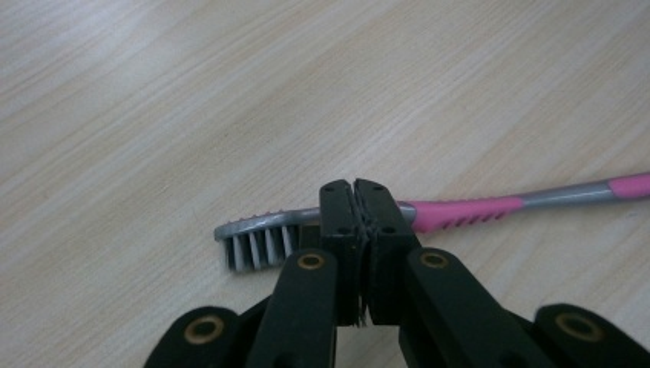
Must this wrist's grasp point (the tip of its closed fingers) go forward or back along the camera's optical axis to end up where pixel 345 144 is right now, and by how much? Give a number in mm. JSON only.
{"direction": "forward", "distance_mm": 21}

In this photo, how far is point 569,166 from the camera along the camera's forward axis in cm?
12.8

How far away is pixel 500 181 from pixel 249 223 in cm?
9.5

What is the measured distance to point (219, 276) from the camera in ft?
0.386

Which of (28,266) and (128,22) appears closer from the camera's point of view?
(28,266)

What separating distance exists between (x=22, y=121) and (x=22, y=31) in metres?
0.055

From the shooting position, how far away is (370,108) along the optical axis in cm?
14.1

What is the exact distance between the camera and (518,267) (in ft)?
0.379

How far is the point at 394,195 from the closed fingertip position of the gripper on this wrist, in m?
0.022

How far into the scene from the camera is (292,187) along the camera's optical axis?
0.129 meters

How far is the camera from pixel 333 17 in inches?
6.30

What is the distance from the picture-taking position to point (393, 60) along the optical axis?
15.0 cm

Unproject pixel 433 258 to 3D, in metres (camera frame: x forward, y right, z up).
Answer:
(0.072, 0.023, -0.016)

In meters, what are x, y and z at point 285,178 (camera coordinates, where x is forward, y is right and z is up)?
(0.130, -0.015, 0.002)

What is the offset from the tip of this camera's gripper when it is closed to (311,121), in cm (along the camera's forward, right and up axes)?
(2.6, -1.5, 3.4)

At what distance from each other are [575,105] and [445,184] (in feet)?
0.225

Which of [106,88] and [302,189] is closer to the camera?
[302,189]

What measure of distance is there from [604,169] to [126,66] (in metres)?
0.208

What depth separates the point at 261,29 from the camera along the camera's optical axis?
0.520 feet

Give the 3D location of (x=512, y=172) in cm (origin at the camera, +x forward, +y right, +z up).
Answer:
(12.8, 7.3, 0.5)

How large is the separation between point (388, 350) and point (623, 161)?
0.116 m

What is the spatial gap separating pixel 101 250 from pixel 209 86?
0.079 metres

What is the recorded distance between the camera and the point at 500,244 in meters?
0.119

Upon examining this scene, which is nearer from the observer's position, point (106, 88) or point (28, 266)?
point (28, 266)

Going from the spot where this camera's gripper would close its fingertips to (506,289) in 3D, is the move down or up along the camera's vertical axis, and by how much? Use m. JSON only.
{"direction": "down", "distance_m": 0.028}
